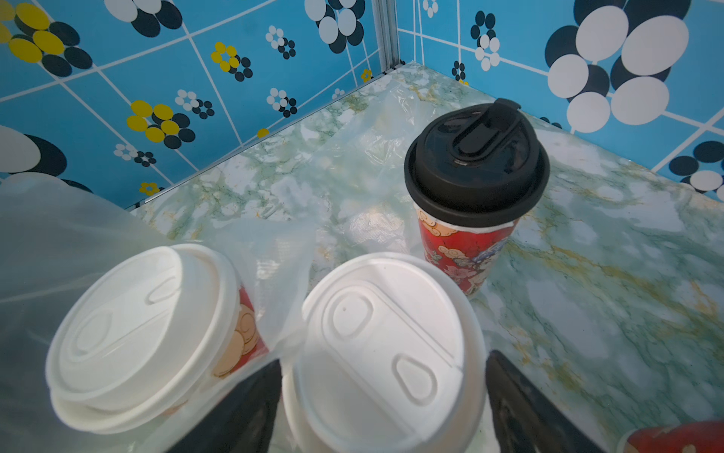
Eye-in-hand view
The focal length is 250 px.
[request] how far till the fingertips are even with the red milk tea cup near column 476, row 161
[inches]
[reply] Approximately 3.4 inches.
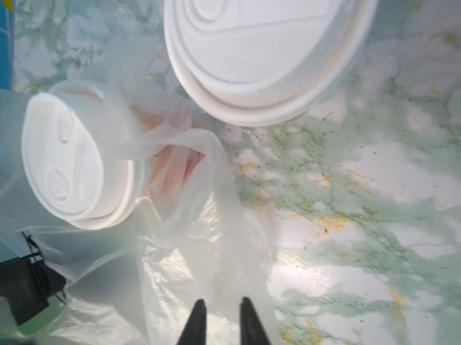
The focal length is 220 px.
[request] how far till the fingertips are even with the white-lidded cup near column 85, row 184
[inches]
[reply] Approximately 1.9 inches.
